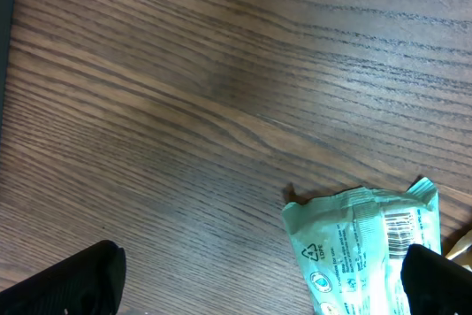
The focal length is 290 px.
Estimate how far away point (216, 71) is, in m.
0.152
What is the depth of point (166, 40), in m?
0.151
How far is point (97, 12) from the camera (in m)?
0.151
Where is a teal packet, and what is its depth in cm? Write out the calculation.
Location: (354, 229)
Opposite edges: (299, 263), (440, 242)
Span in the image = √((440 - 299)² + (263 - 242)²) = 143 px
Actual span ≈ 7.3 cm
Distance from the camera = focal length · actual span / span in the image = 290 · 7.3 / 143 = 14.8 cm
